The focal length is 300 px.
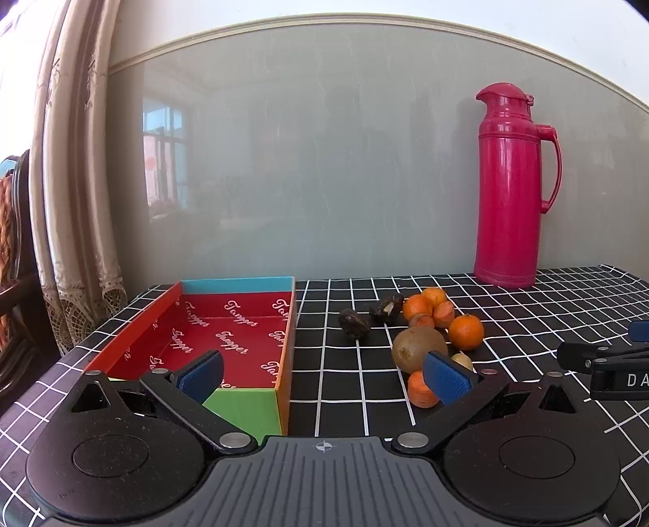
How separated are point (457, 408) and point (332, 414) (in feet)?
0.598

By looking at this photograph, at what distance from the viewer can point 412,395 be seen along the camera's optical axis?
236 millimetres

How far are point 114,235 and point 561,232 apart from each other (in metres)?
1.069

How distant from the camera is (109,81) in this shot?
0.475 meters

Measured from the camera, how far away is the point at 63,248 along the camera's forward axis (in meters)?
0.441

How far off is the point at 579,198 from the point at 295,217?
698mm

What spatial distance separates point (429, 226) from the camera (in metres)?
0.574

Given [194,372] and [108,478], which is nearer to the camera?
[108,478]

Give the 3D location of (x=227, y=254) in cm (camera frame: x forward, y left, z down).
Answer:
(59.8, 19.8, -5.2)

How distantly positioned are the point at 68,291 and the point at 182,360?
39.9cm

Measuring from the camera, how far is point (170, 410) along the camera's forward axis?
0.069 m

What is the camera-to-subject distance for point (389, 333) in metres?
0.366

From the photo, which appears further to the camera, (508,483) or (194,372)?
(194,372)

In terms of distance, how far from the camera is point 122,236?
587 mm

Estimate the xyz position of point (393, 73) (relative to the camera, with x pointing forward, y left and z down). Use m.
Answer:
(0.487, -0.135, -0.404)

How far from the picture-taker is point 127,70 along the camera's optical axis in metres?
0.472

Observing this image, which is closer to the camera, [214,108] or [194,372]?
[194,372]

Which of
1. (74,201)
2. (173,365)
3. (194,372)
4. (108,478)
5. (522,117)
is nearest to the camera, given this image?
(108,478)

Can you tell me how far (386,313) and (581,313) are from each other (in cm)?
33.3

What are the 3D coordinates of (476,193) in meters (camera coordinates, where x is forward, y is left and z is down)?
(0.551, -0.311, -0.177)

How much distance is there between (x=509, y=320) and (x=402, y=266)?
267 millimetres

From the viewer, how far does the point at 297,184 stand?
558 millimetres

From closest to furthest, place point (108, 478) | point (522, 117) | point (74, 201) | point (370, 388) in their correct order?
point (108, 478) < point (370, 388) < point (522, 117) < point (74, 201)
